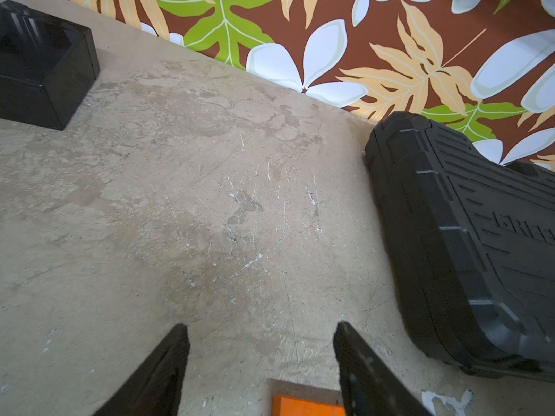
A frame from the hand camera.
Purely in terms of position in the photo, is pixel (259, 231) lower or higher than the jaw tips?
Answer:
higher
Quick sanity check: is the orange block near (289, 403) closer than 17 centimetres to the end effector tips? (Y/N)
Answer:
Y
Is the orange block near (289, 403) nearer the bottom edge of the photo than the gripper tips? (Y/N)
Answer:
Y
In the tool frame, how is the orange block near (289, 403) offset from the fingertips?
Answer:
1.6 centimetres right, 8.9 centimetres down, 1.8 centimetres forward
